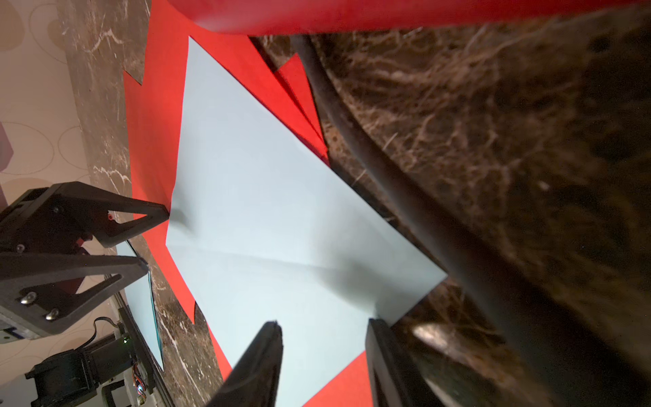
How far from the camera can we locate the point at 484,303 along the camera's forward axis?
7.1cm

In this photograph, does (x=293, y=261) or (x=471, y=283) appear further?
(x=293, y=261)

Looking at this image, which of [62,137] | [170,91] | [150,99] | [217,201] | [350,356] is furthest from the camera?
[62,137]

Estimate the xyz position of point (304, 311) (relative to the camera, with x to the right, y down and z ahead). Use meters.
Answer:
(-0.010, 0.055, 0.123)

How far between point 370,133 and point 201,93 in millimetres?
123

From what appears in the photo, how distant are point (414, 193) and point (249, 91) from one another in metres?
0.10

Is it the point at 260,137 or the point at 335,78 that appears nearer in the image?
the point at 335,78

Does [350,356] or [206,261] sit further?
[206,261]

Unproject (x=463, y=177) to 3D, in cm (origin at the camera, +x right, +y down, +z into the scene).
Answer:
(4.2, -0.7, 6.9)

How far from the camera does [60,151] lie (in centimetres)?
53.4

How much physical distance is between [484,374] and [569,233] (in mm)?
49

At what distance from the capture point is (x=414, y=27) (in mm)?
70

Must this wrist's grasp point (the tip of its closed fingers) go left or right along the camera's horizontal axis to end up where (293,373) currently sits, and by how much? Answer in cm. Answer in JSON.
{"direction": "left", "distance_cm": 1.9}

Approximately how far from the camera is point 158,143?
0.21 metres

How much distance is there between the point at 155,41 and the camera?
0.18 metres

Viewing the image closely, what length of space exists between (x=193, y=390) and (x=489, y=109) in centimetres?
40.1

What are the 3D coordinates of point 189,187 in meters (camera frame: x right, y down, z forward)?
(-0.108, -0.012, 0.184)

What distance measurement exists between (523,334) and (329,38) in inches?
4.44

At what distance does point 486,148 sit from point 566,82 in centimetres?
1.9

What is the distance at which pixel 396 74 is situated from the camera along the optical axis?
0.249 ft

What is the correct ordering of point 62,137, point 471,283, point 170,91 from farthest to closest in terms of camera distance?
point 62,137
point 170,91
point 471,283

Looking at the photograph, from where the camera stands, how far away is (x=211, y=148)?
0.494ft

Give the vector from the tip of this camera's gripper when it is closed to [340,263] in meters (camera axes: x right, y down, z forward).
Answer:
(0.007, -0.025, 0.008)

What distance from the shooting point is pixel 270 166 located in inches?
4.67

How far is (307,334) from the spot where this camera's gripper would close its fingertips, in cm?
3.6

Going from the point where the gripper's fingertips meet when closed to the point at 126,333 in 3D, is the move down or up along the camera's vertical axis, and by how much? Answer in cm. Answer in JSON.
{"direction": "down", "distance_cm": 20.2}

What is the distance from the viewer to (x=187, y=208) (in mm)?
195
